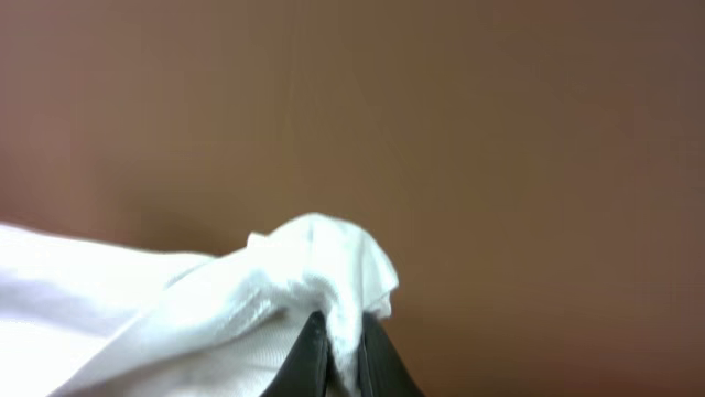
the spot at (400, 74) compared to the spot at (264, 133), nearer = The spot at (400, 74)
the spot at (339, 163) compared to the spot at (430, 362), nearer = The spot at (339, 163)
real distance the spot at (339, 163) to the spot at (430, 362) = 29 centimetres
measured depth of the spot at (268, 51) = 30 centimetres
distance from the spot at (650, 351) to the spot at (264, 133) = 43 centimetres
distance from camera to the spot at (478, 227) = 33 centimetres
camera depth of the spot at (650, 351) = 34 centimetres
